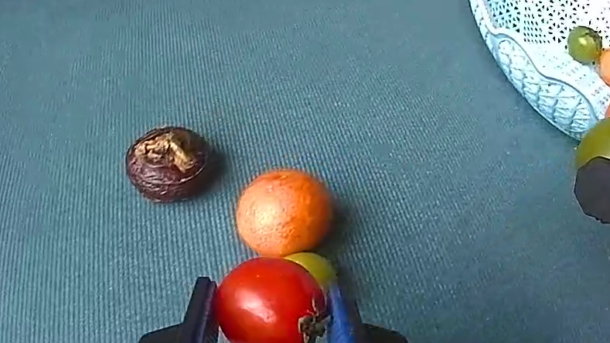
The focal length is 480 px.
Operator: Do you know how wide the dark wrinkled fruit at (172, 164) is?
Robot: Probably around 3.9 centimetres.
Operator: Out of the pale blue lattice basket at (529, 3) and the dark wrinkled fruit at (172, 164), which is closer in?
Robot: The dark wrinkled fruit is the nearer one.
